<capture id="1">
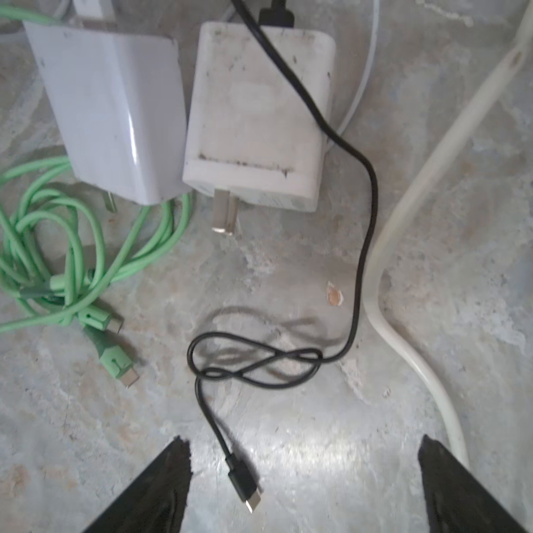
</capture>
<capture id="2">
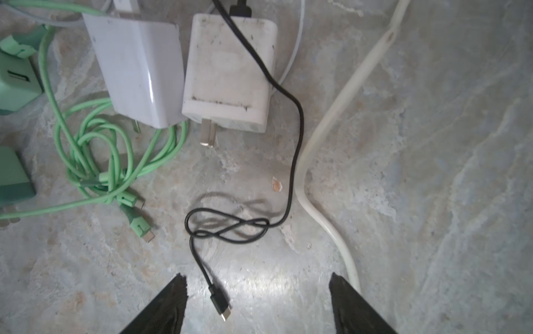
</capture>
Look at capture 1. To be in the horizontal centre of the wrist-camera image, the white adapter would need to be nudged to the right.
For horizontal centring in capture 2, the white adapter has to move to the right.
